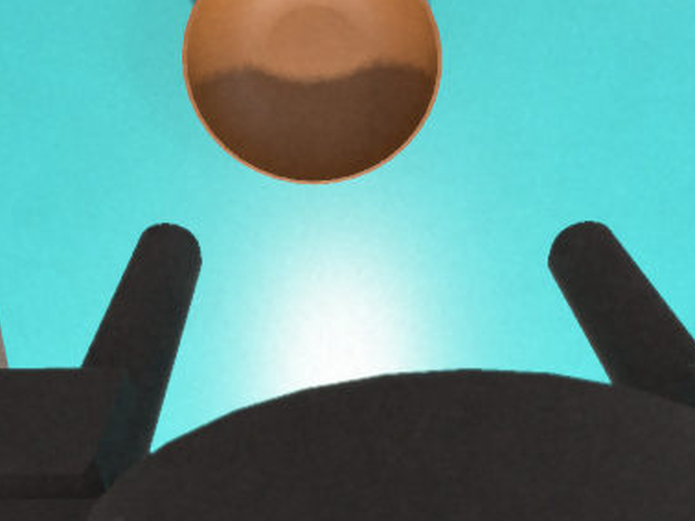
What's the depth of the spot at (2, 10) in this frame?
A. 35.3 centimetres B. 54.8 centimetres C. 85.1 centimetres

A

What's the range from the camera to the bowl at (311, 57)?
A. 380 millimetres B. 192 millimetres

A

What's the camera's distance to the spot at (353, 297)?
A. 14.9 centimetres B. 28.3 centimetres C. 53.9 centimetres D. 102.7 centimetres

C

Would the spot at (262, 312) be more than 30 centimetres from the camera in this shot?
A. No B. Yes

B

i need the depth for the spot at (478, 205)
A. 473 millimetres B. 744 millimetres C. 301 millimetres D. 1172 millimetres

A

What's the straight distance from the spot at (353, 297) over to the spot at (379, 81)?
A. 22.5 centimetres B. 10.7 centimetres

A

